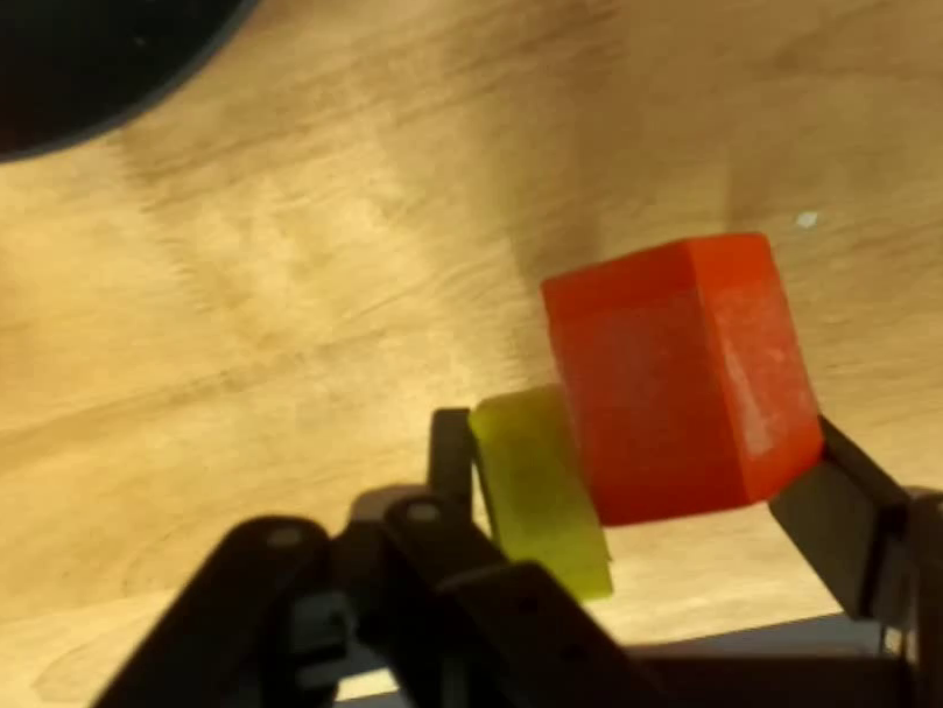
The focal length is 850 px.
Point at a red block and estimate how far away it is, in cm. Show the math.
Location: (670, 320)
Opposite edges: (650, 250), (719, 509)
Size in the image = √((719 - 650)² + (509 - 250)²) = 268 px
Actual size ≈ 4.5 cm
Depth = focal length × actual size / size in the image = 850 × 4.5 / 268 = 14.3 cm
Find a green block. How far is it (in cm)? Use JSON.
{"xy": [541, 509], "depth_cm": 15.6}
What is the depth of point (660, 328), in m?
0.141
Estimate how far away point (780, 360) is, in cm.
15.1
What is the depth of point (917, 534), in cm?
11.7
